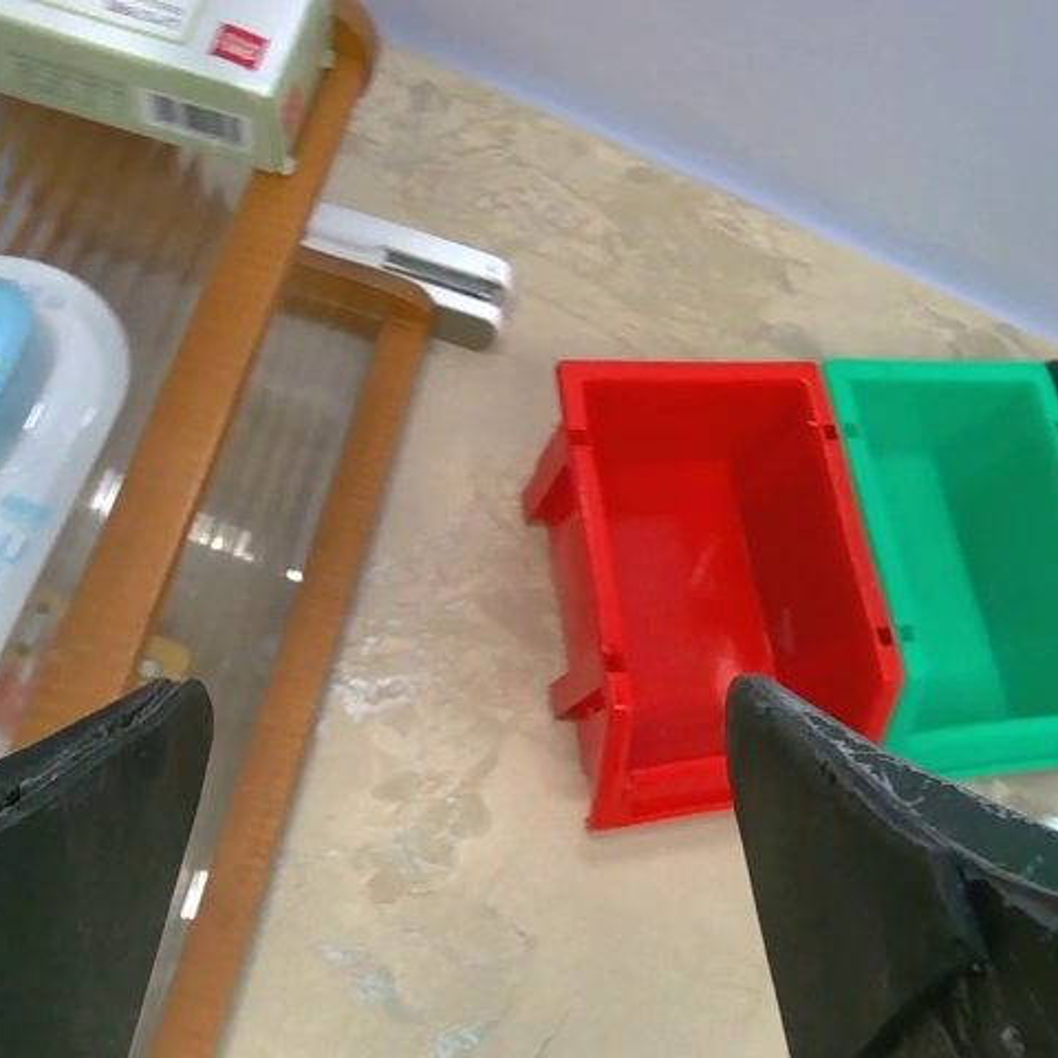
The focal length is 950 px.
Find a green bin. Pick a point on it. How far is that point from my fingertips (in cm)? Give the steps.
Where the fingertips would meet: pixel (462, 698), depth ≈ 14.8 cm
Green bin: pixel (1015, 616), depth ≈ 45.3 cm
Ahead = object depth - fingertip depth = 45.3 - 14.8 = 30.5 cm
Right of the fingertips ≈ 25.0 cm
Down from the fingertips ≈ 1.3 cm
Distance = √(ahead² + right² + down²) = √(30.5² + 25.0² + 1.3²) = 39.5 cm
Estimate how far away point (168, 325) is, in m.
0.266
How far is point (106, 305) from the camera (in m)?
0.260
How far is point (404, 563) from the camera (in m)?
0.419
